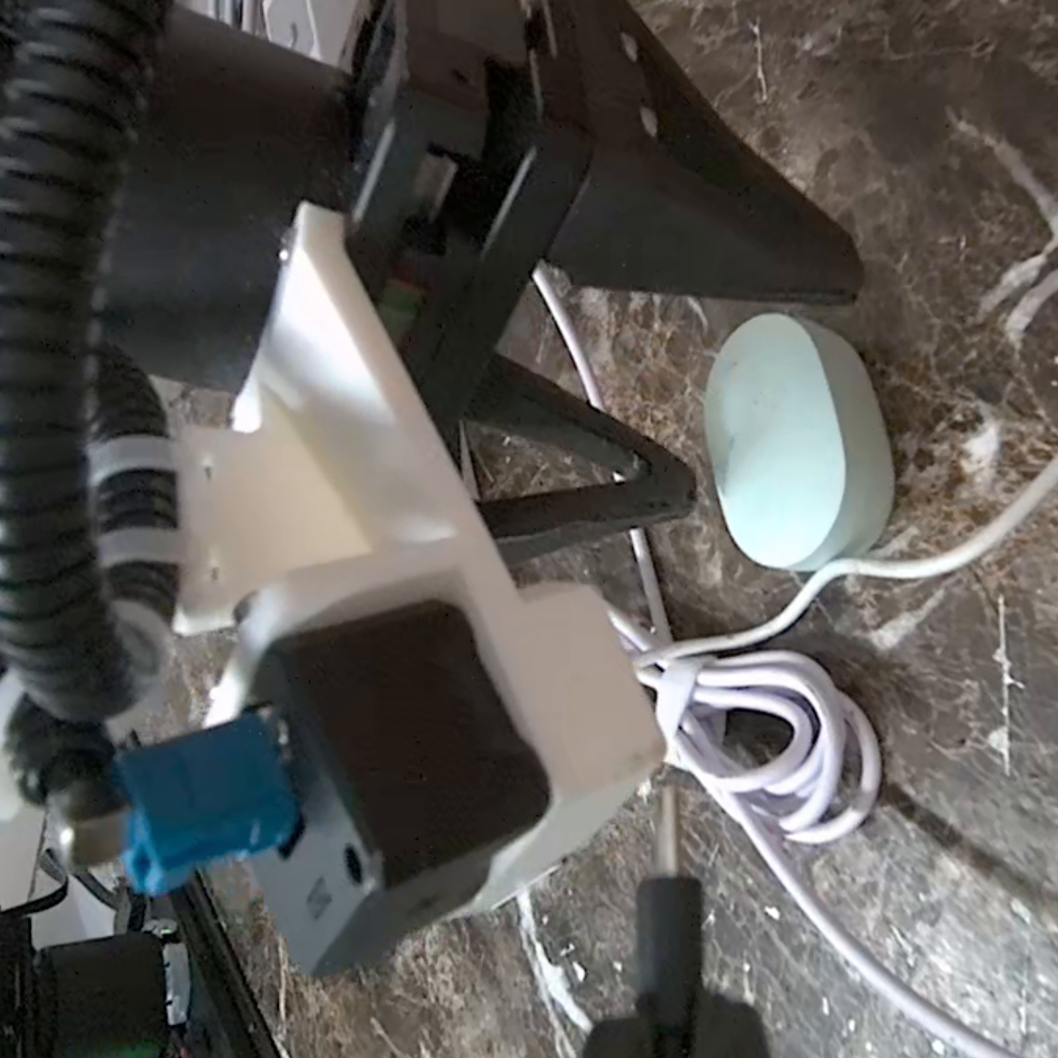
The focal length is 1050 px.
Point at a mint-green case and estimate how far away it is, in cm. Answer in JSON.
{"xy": [800, 442], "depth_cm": 24.4}
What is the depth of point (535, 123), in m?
0.152
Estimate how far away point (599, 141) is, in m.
0.156
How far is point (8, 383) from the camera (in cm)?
9.3
